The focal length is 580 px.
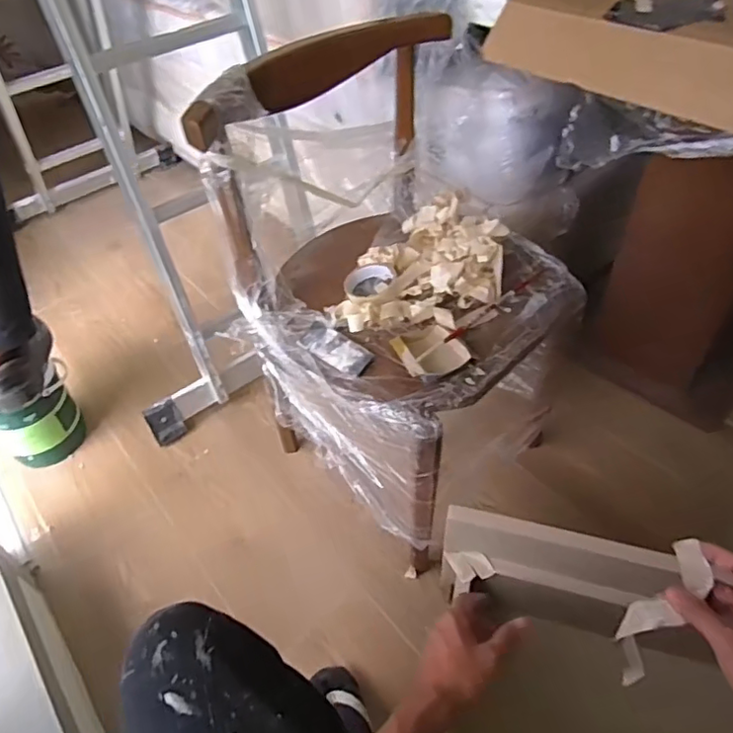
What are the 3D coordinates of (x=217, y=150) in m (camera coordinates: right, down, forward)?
(-0.189, -0.274, 0.712)

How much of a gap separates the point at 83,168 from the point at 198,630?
1943mm

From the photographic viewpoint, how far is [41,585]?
40.86 inches

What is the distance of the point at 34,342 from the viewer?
110.4 cm

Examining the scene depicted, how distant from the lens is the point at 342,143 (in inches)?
45.85

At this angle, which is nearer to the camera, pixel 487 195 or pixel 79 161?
pixel 487 195

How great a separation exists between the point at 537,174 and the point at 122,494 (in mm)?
1044

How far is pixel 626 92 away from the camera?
0.735 metres

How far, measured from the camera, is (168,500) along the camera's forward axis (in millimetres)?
1166

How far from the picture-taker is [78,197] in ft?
6.447

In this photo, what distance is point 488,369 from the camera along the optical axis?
0.798m

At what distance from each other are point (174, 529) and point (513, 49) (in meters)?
1.003

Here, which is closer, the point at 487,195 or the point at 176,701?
the point at 176,701

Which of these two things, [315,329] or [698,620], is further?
[315,329]

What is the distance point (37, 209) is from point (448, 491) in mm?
1612

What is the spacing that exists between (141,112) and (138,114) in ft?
0.047

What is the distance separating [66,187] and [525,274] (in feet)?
5.714

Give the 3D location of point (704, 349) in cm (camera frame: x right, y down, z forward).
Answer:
(71.9, -4.0, 127.4)

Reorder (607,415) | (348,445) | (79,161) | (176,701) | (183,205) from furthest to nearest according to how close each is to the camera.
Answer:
(79,161)
(607,415)
(183,205)
(348,445)
(176,701)

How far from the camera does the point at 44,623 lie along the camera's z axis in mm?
960

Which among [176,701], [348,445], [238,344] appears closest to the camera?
[176,701]

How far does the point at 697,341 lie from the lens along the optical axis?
127.3 centimetres

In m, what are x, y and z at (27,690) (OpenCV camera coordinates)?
(-0.468, 0.444, 0.782)
